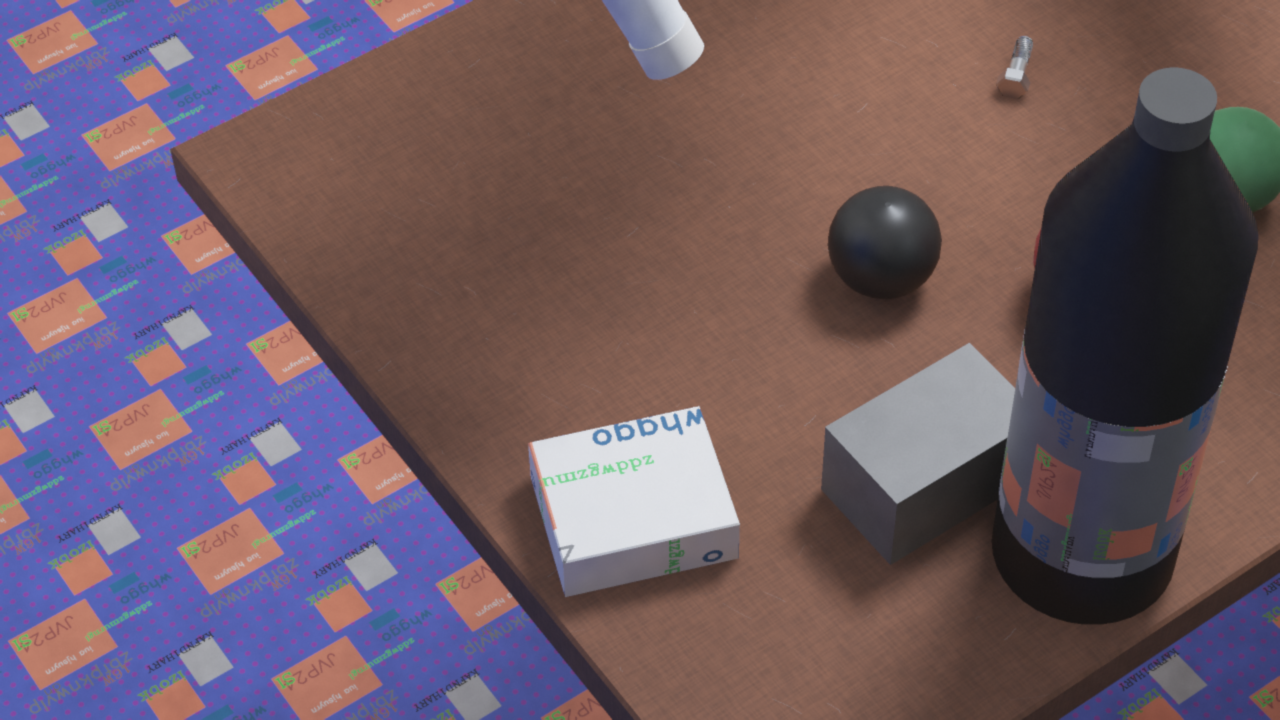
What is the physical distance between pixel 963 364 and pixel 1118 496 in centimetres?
13.9

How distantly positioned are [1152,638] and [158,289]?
1.328 m

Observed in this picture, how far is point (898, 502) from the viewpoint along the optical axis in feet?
4.010

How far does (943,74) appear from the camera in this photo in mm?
1464

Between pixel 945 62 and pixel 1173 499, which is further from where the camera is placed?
pixel 945 62

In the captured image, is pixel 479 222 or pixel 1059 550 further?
pixel 479 222

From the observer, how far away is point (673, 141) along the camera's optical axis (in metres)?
1.435

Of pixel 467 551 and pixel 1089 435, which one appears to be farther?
pixel 467 551

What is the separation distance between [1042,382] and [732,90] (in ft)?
1.260

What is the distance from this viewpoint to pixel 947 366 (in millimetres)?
1272

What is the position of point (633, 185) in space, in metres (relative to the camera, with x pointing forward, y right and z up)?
(1.416, -0.003, 0.094)

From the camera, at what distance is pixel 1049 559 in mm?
1210

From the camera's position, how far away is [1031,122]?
1440mm

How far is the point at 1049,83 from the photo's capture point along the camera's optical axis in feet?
4.785

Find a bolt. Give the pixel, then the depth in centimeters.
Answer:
[1016, 70], 144.3 centimeters

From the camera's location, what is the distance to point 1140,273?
1052mm

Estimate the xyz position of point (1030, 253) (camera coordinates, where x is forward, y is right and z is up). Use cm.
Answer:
(138.2, 20.5, 5.6)

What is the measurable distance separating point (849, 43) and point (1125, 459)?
0.419m

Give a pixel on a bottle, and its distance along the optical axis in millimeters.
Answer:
(1123, 360), 1084 millimeters
